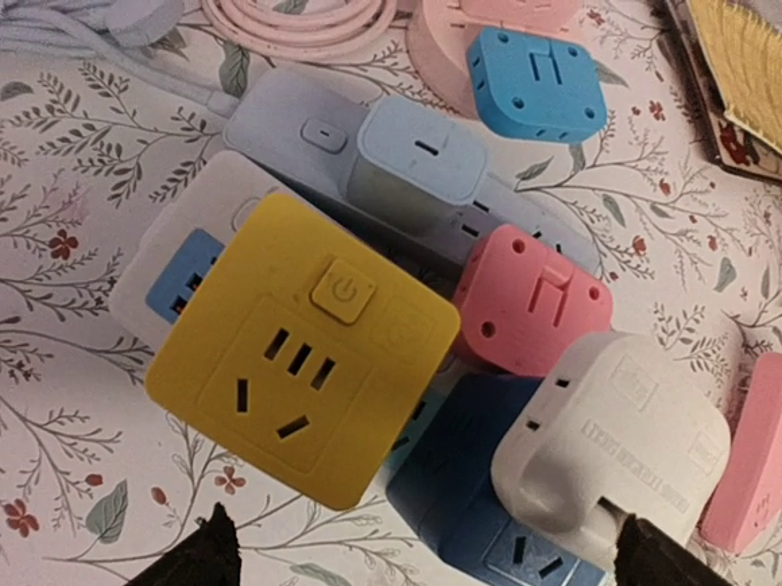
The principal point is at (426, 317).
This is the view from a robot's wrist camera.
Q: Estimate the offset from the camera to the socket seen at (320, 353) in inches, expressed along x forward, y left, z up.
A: [4.1, 1.0, -0.3]
